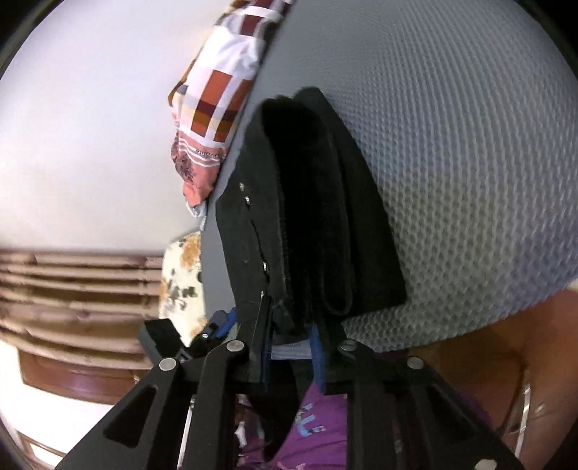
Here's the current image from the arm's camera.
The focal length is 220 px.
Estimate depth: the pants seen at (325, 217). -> Approximately 5.1 inches.
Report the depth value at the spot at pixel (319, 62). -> Roughly 7.4 inches.
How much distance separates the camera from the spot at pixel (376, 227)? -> 4.7 inches or so.
